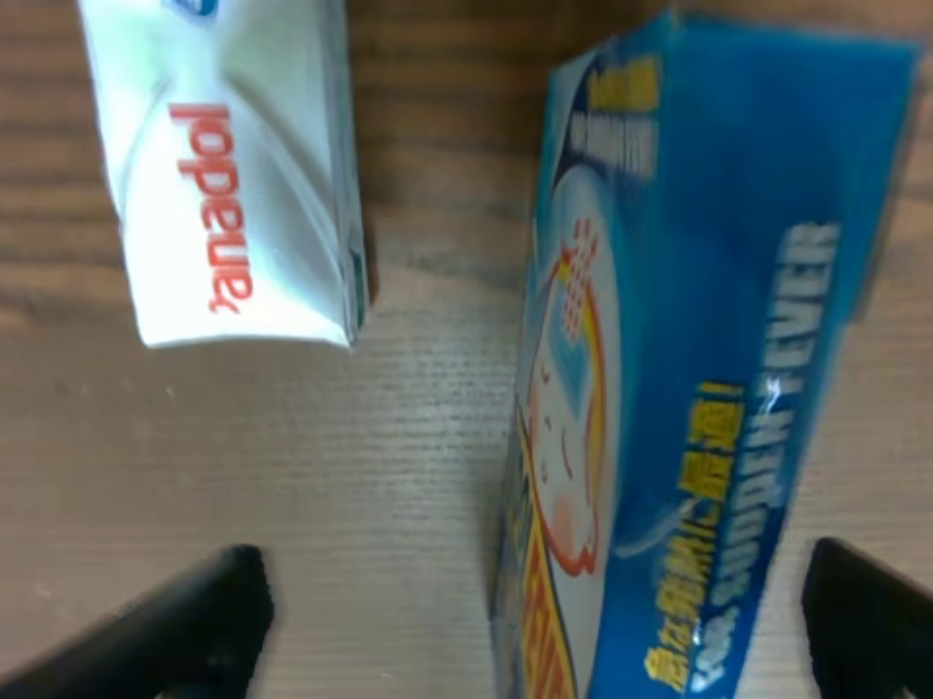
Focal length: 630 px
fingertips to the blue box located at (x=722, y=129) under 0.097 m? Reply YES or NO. YES
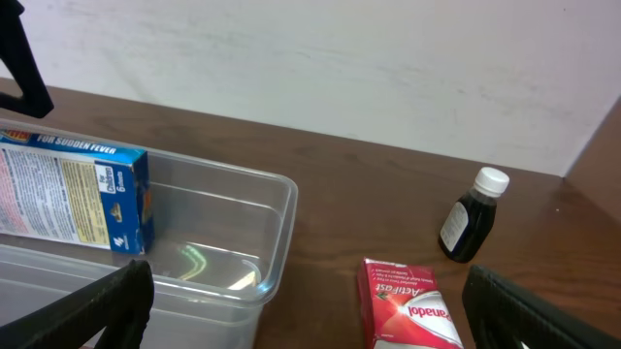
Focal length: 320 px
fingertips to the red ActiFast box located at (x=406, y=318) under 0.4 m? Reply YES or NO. YES
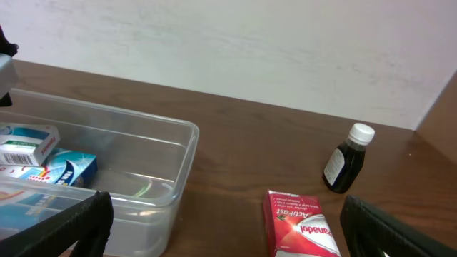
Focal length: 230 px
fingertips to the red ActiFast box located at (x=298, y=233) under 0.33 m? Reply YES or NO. YES
